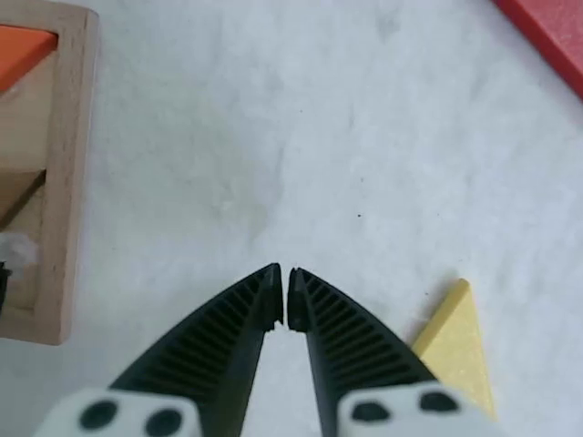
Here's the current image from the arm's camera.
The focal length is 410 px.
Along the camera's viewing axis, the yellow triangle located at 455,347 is 16.3 cm out.
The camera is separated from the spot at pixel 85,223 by 16.1 cm.
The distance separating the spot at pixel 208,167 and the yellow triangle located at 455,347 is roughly 11.9 cm.
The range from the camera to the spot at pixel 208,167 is 15.8 cm.
